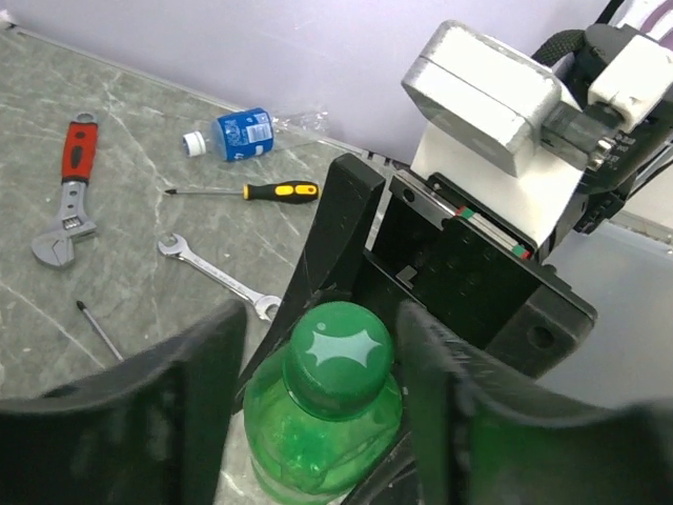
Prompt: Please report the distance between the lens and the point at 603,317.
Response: 0.66 meters

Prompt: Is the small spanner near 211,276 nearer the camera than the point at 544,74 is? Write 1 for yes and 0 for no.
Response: 0

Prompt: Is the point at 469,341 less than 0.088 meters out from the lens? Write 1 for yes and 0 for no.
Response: 0

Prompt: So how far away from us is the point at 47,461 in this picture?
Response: 0.05 meters

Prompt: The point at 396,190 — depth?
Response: 0.19 meters

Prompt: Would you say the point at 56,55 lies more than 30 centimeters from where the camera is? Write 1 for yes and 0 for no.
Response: 1

